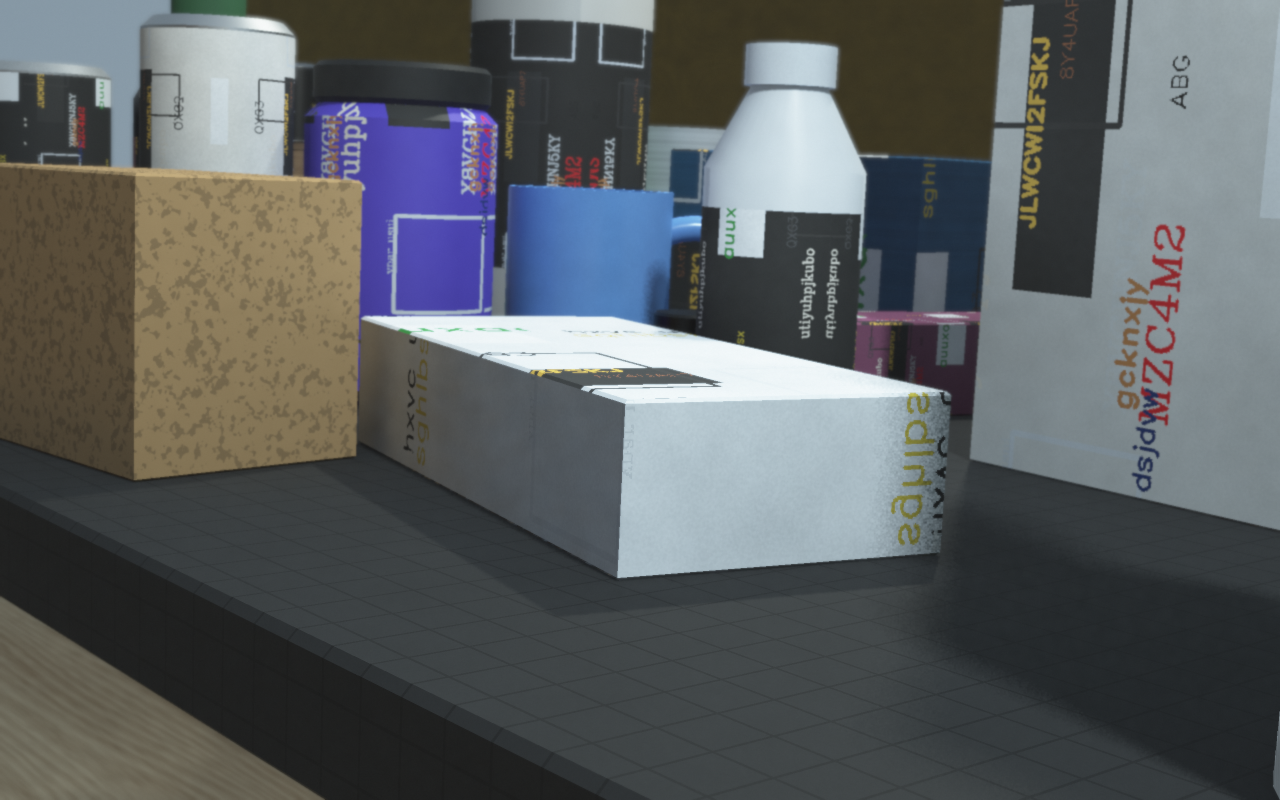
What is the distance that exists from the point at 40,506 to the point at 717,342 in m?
0.192

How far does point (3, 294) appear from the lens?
49.0cm

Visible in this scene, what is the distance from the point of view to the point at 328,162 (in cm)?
59.0

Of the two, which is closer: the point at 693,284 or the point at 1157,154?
the point at 1157,154

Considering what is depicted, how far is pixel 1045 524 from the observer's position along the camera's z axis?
445 mm

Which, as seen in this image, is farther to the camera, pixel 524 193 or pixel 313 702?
pixel 524 193

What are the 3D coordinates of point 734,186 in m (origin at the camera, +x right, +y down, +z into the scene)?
(0.030, -0.068, 0.530)

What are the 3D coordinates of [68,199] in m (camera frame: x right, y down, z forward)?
(-0.157, -0.055, 0.458)

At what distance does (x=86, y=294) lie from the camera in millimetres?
455

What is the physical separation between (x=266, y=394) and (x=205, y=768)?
64.45 inches

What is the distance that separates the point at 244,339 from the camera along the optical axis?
462 mm

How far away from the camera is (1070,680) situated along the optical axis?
0.304 meters

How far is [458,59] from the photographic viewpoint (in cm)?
507.3

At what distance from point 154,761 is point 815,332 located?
1.671 meters

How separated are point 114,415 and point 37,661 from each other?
2085 mm

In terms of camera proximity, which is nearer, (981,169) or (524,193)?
(524,193)

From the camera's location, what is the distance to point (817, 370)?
42.8cm

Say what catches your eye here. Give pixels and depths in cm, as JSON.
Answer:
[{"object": "bottle", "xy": [784, 214], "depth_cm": 52.5}]
